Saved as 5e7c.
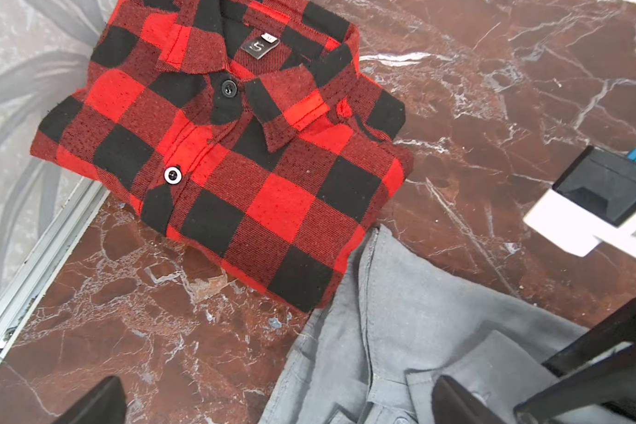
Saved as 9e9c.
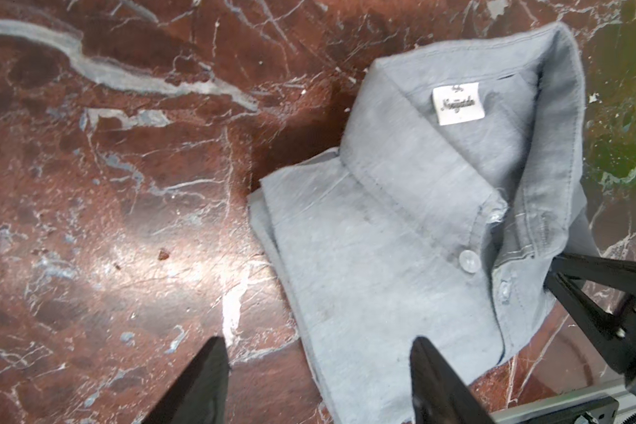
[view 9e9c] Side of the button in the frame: right.
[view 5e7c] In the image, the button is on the left.
